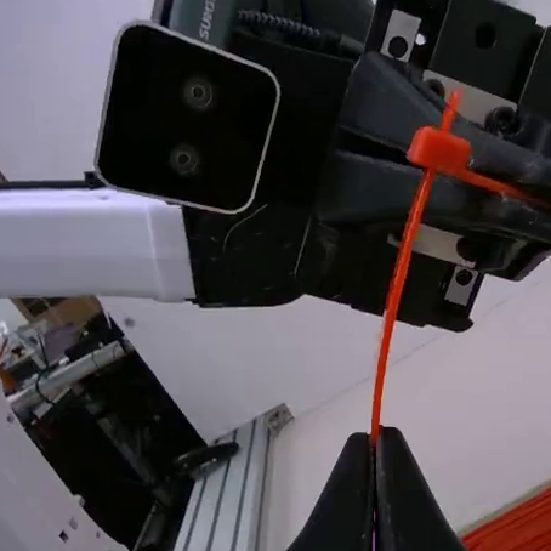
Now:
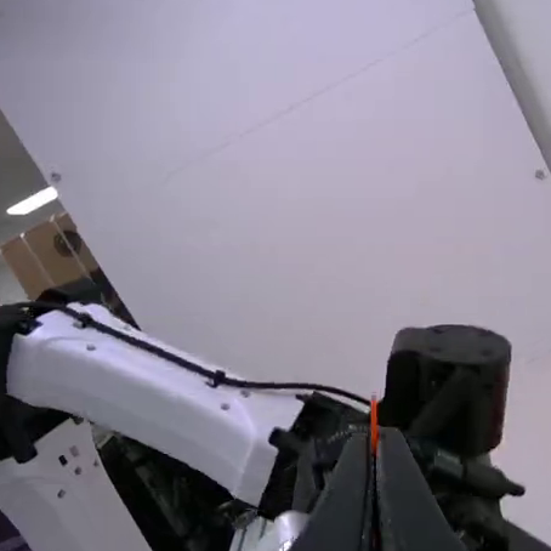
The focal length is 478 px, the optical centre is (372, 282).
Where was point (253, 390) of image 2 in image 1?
moved
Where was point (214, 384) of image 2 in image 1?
moved
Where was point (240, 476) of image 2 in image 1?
moved
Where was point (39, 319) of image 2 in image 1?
moved
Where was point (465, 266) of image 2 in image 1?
hidden
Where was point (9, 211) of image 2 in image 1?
out of view
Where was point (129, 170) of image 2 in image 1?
[49, 89]
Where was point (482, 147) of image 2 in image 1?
hidden
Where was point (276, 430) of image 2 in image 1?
moved
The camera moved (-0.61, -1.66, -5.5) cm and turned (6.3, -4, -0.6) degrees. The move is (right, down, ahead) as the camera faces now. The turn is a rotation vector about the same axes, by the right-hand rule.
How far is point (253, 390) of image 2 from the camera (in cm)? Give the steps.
Same point in image 1: it moved, so can't triangulate
Estimated depth ≈ 31.6 cm
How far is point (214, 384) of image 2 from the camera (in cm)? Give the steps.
Same point in image 1: it moved, so can't triangulate
Estimated depth ≈ 31.1 cm
